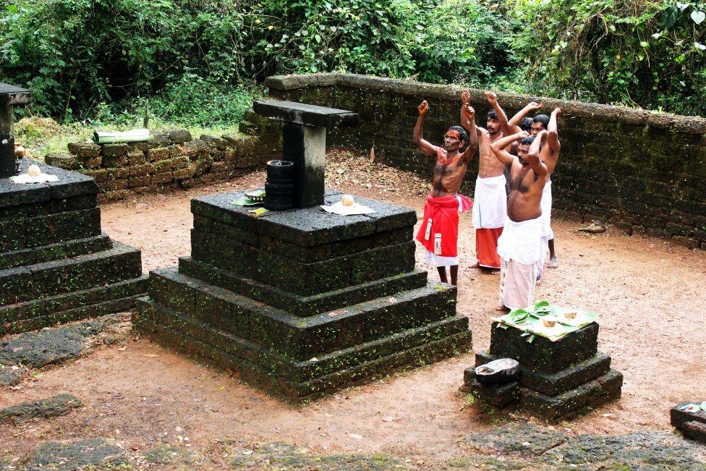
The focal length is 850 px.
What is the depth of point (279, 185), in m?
6.520
